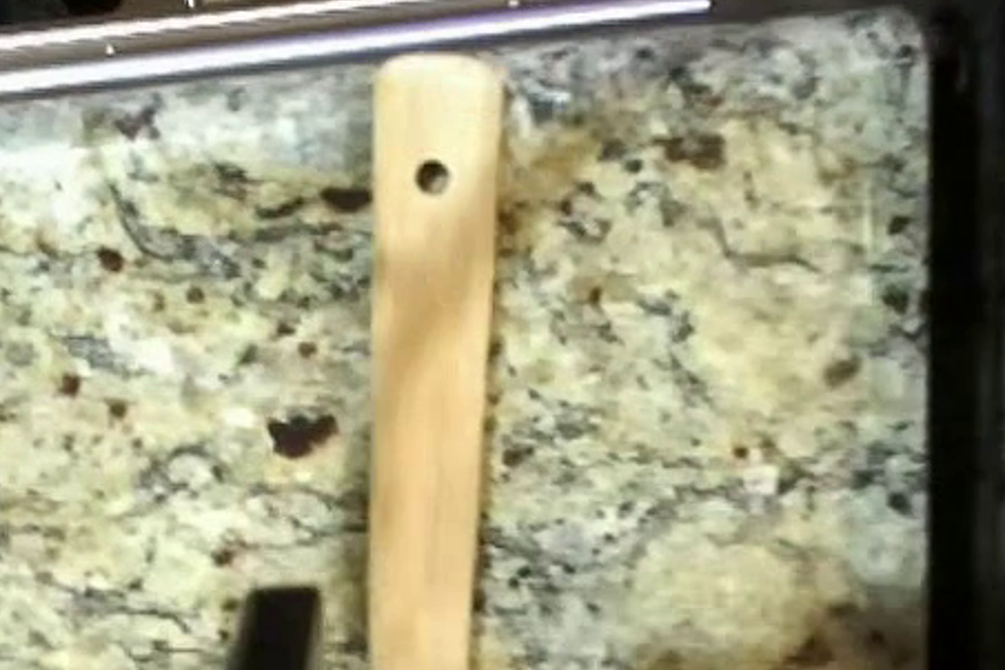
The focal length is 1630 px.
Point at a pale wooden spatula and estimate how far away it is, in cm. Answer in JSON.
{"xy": [433, 98], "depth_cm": 31.2}
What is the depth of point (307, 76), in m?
0.318
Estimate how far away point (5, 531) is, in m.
0.335
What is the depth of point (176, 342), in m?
0.324
